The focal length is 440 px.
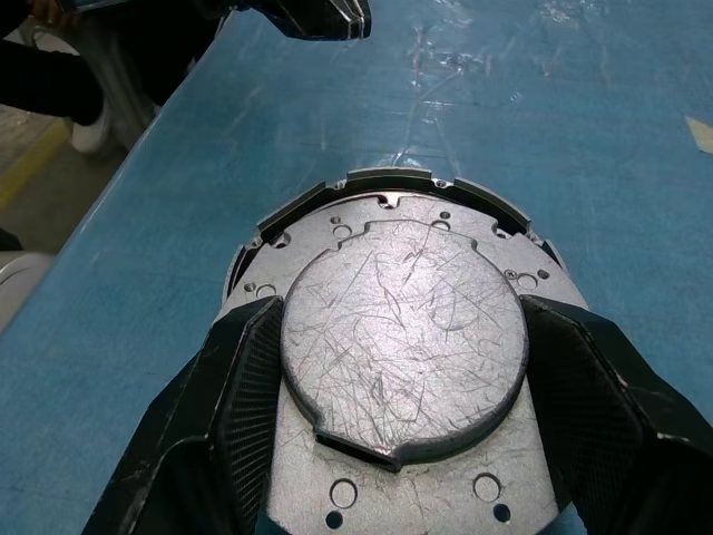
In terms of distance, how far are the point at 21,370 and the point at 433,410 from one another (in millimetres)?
136

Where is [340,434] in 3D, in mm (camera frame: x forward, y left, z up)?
(77, 2, -29)

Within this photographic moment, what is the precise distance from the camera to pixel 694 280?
16.3 cm

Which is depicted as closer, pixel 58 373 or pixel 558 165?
pixel 58 373

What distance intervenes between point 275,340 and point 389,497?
3.6 cm

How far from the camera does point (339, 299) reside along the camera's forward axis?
0.10m

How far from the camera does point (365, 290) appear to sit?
0.10 metres

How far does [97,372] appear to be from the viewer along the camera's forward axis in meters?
0.14

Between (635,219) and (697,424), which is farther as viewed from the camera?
(635,219)

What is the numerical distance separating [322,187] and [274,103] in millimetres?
123

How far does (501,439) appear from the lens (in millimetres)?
81

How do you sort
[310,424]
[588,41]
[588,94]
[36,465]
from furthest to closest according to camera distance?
[588,41]
[588,94]
[36,465]
[310,424]

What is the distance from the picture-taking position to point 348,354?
87 millimetres

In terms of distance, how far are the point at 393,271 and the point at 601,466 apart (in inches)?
2.05

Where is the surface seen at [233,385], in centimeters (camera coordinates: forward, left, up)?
(6.8, 1.8, -1.8)

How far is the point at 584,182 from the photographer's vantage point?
19.8 centimetres

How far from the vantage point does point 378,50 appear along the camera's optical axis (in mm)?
265

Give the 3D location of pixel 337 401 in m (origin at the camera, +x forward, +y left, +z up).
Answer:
(0.081, 0.003, -0.024)

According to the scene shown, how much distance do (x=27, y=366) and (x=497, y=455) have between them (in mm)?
146

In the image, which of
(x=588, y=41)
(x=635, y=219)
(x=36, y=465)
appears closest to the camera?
(x=36, y=465)

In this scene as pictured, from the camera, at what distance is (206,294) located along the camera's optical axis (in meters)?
0.16

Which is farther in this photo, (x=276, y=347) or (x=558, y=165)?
(x=558, y=165)

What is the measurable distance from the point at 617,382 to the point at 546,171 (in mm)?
158
